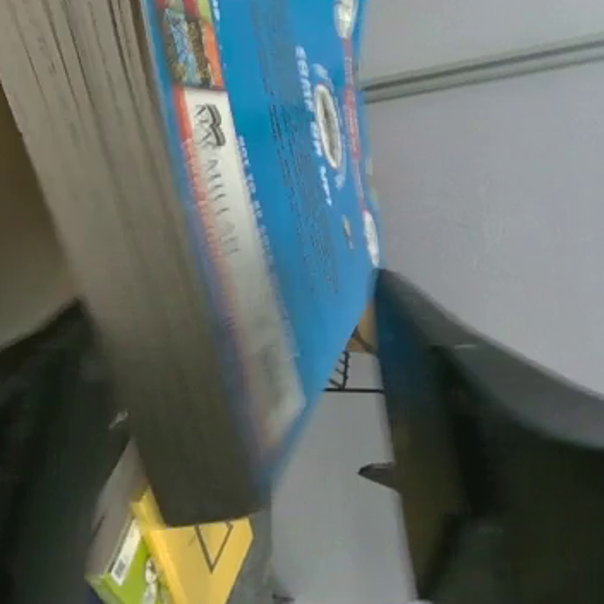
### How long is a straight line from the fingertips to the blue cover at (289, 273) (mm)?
I estimate 11 mm.

